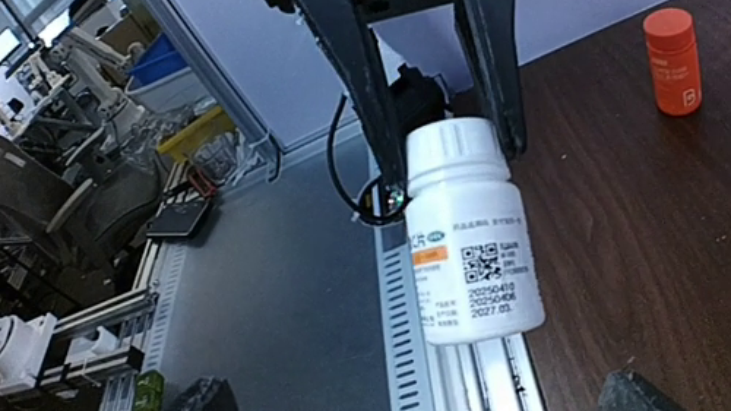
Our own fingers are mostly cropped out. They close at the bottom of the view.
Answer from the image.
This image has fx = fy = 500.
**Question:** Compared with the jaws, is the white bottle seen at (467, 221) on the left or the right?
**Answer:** right

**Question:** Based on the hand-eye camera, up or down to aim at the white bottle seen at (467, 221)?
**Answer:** up

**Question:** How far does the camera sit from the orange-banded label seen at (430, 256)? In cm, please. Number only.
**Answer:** 12

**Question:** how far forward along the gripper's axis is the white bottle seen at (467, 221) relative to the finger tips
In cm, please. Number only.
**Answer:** 4

